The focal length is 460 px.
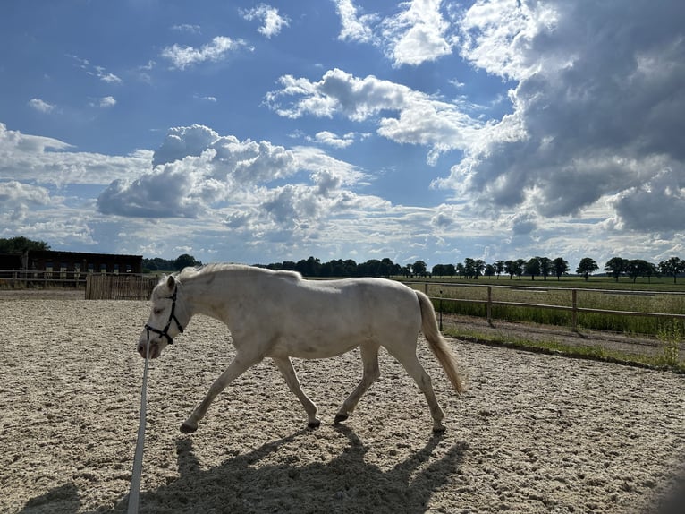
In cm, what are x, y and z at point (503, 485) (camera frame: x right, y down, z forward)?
(118, 167, 335)

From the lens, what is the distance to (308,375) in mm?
6922

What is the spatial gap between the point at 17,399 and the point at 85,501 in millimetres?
3108

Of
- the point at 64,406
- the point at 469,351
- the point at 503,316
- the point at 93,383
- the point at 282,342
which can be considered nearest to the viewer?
the point at 282,342

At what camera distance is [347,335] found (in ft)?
14.4

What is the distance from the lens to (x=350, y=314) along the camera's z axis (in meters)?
4.41

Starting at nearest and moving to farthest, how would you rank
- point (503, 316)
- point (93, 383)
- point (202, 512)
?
point (202, 512)
point (93, 383)
point (503, 316)

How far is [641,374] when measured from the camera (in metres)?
7.30

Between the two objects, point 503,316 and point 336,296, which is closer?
point 336,296

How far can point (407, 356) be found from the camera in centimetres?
450

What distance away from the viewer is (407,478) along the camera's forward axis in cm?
349

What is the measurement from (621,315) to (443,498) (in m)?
11.7

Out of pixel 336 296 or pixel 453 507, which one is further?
pixel 336 296

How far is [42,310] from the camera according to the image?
1514cm

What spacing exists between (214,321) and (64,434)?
1013 centimetres

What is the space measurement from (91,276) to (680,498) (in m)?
23.3

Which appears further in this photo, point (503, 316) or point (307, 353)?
point (503, 316)

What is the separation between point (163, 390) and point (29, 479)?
2396 millimetres

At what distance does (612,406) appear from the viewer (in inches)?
210

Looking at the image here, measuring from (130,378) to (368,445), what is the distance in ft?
13.1

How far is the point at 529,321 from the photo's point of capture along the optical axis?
1421 cm

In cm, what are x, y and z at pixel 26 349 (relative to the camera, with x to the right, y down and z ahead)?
(-580, 170, 842)

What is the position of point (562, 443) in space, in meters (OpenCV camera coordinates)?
(1.99, 1.69, 4.16)
